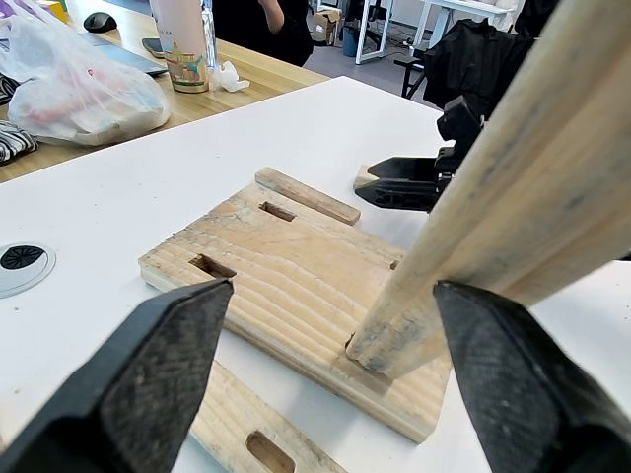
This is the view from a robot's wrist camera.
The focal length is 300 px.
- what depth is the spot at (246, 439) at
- about 15.8 cm
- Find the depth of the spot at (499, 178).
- about 7.2 cm
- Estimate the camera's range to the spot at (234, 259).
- about 23.5 cm
